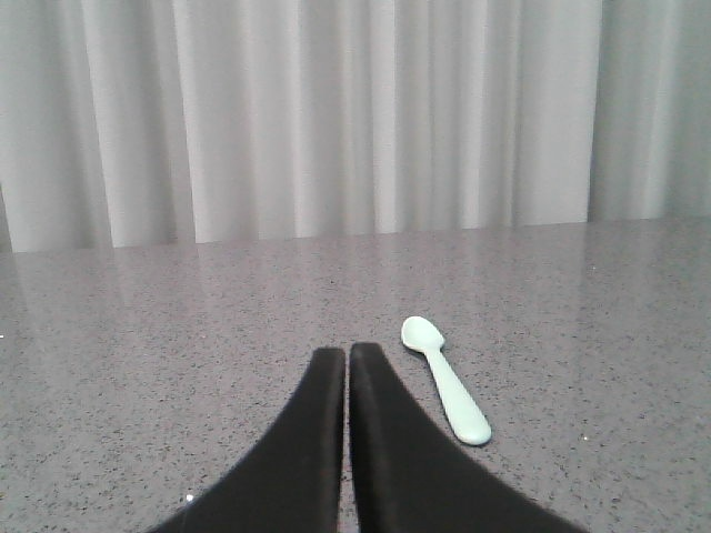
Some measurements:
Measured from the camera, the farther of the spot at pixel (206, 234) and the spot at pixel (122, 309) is the spot at pixel (206, 234).
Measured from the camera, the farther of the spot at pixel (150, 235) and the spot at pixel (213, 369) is the spot at pixel (150, 235).
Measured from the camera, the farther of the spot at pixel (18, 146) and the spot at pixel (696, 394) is the spot at pixel (18, 146).
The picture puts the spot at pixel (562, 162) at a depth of 792 mm.
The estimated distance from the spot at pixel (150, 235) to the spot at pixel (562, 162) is 601 mm.
